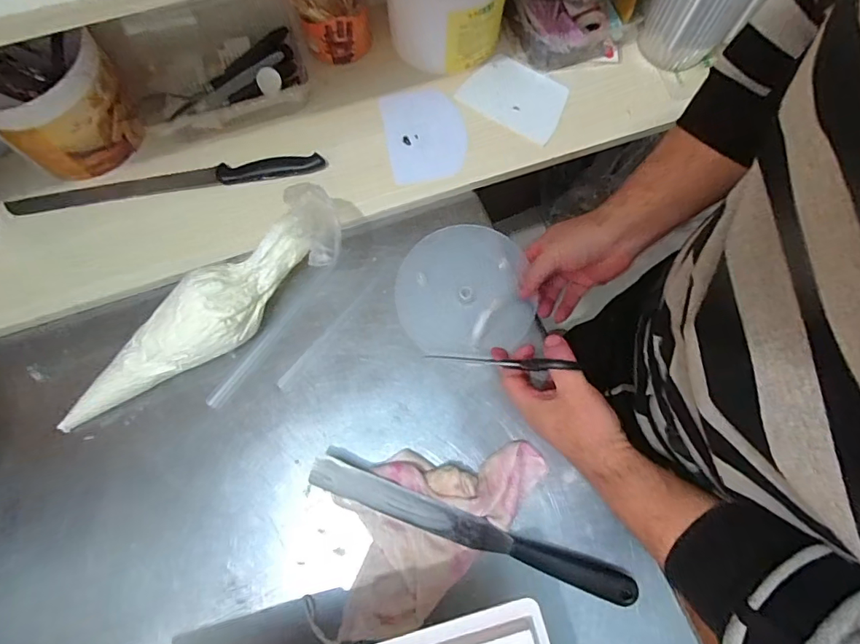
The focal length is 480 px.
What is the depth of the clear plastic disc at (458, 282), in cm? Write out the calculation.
Edges: (395, 307), (534, 308)
Physical size ≈ 15.2 cm
Size in the image = sqrt((534 - 395)^2 + (308 - 307)^2) = 139 px
Depth = focal length * physical size / size in the image = 480 * 15.2 / 139 = 52.5 cm
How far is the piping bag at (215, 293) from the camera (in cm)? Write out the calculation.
Edges: (64, 433), (324, 190)
Physical size ≈ 36.1 cm
Size in the image = sqrt((324 - 64)^2 + (433 - 190)^2) = 356 px
Depth = focal length * physical size / size in the image = 480 * 36.1 / 356 = 48.7 cm
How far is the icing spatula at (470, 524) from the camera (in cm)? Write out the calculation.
Edges: (312, 466), (638, 595)
Physical size ≈ 33.6 cm
Size in the image = sqrt((638 - 312)^2 + (595 - 466)^2) = 351 px
Depth = focal length * physical size / size in the image = 480 * 33.6 / 351 = 45.9 cm
